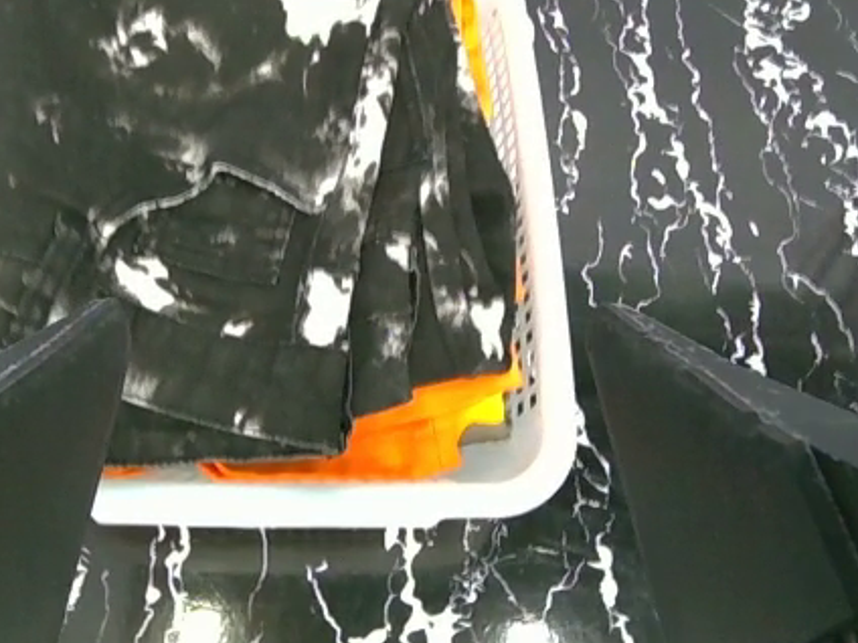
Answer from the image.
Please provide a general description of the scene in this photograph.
A white plastic basket with perforated sides holds folded clothing, with a black and white mottled garment on top and orange and yellow fabric beneath it. The basket rests on a glossy black surface with white marble-like veining. Two dark gripper fingers are visible at the left and right edges of the view.

How far away along the pointing direction is the white basket at x=539, y=391 from the gripper fingertips? Round it.
4 inches.

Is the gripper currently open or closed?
It is open.

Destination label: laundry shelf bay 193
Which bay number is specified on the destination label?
Bay 193.

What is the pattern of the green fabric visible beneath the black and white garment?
That fabric is orange and yellow, not green.

